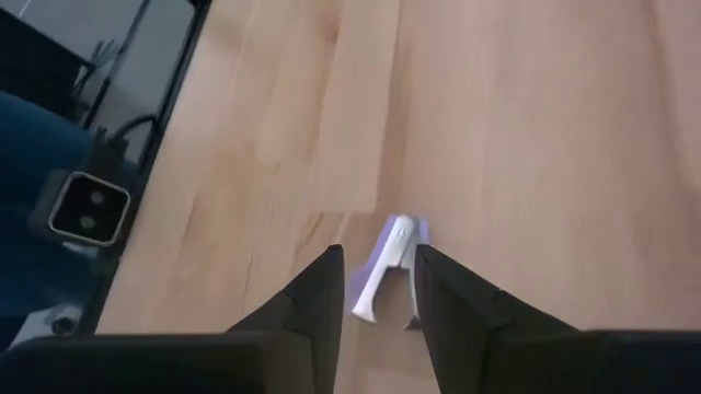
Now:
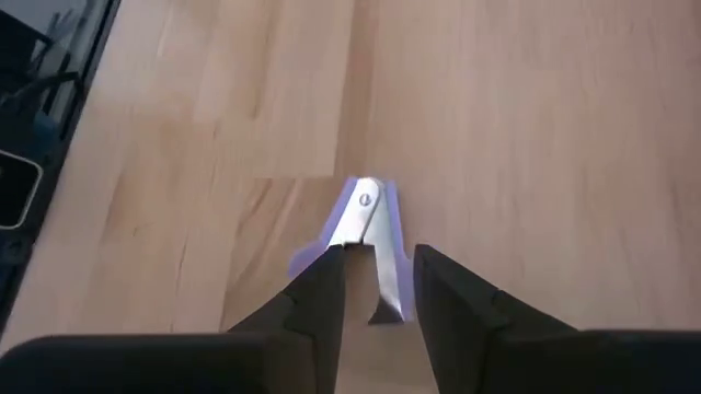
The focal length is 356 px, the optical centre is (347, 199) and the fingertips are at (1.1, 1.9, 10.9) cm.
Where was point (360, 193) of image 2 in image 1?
[399, 227]
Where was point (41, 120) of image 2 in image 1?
[128, 156]
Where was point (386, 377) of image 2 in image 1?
[418, 372]
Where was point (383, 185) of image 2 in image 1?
[417, 222]
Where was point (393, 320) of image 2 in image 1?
[419, 325]
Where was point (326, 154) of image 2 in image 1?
[370, 195]
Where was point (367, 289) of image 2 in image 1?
[403, 302]
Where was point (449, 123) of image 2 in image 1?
[470, 173]
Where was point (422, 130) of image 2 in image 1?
[448, 178]
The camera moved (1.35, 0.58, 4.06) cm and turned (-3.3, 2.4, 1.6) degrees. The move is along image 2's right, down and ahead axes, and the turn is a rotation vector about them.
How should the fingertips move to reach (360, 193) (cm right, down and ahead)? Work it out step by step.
Same point in image 1: (399, 227)
Lens distortion: small
Corrected for the turn = (399, 227) rotated by (3.3, -2.4, -1.6) degrees = (384, 205)
Shift in x = 384 - 360 = 24 px
Pixels from centre = 384 - 347 = 37 px
Depth = (focal length * move right - pixels from centre * move ahead) / shift = (356 * 1.35 - 37 * 4.06) / 24 = (480.6 - 150.22) / 24 = 330.38 / 24 = 13.8 cm
Right of the camera = (x - centre x) * depth / focal length = (360 - 347) * 13.8 / 356 = 0.5 cm
Down from the camera = (y - centre y) * depth / focal length = (193 - 199) * 13.8 / 356 = -0.2 cm
From the fingertips = (right, down, depth) - fingertips = (0.5, -0.2, 13.8) - (1.1, 1.9, 10.9) = (-0.6, -2.1, 2.9) cm
Between the fingers? no
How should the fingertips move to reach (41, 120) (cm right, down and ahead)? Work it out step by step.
Same point in image 1: (128, 156)
Lens distortion: small
Corrected for the turn = (128, 156) rotated by (3.3, -2.4, -1.6) degrees = (103, 140)
Shift in x = 103 - 41 = 62 px
Pixels from centre = 103 - 347 = -244 px
Depth = (focal length * move right - pixels from centre * move ahead) / shift = (356 * 1.35 - (-244) * 4.06) / 62 = (480.6 - (-990.64)) / 62 = 1471.24 / 62 = 23.7 cm
Right of the camera ~ -20.7 cm
Down from the camera ~ -5.3 cm
From the fingertips = (right, down, depth) - fingertips = (-20.7, -5.3, 23.7) - (1.1, 1.9, 10.9) = (-21.8, -7.2, 12.8) cm
Between the fingers? no
